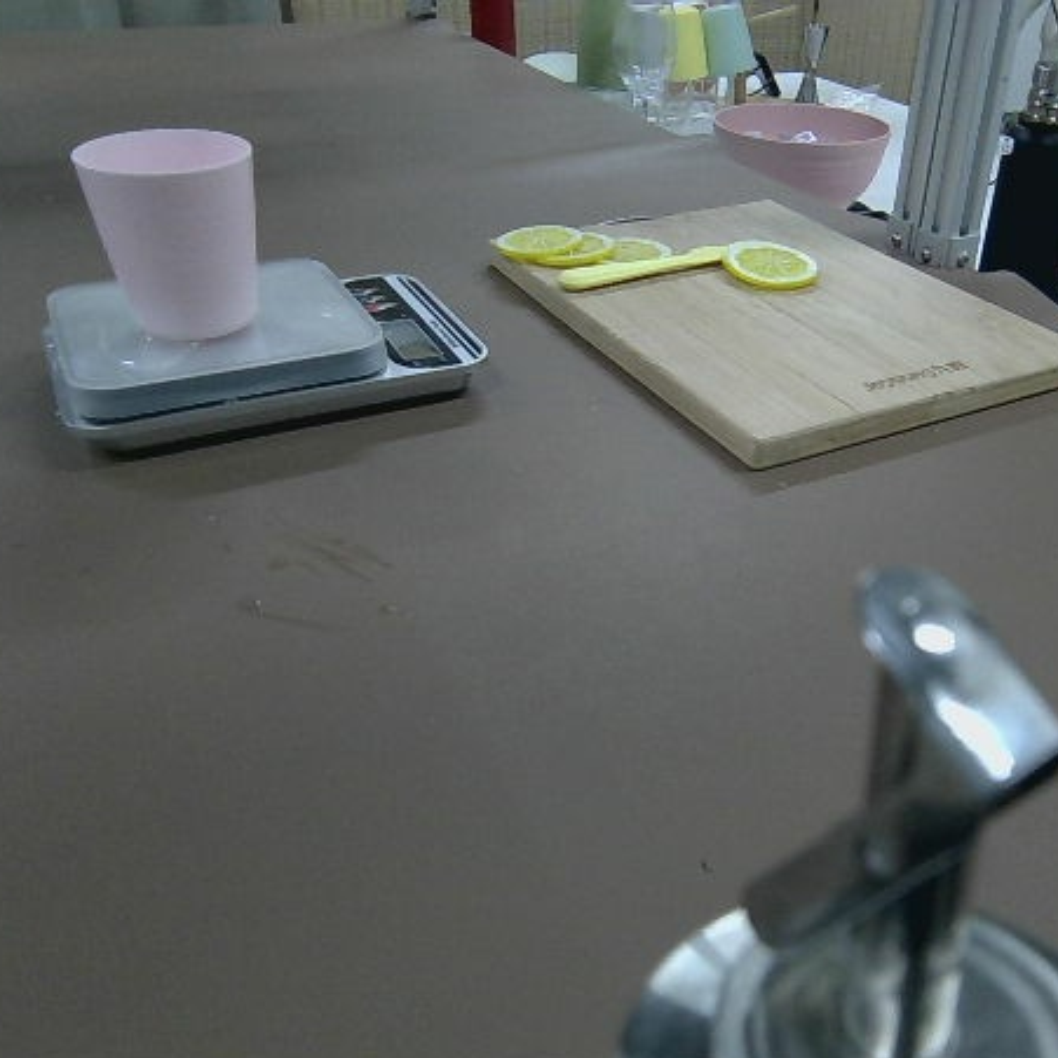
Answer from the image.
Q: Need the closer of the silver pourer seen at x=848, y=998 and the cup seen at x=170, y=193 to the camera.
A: the silver pourer
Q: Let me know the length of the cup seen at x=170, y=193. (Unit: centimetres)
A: 10.6 centimetres
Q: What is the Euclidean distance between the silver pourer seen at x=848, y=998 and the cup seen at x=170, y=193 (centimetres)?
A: 44.9 centimetres
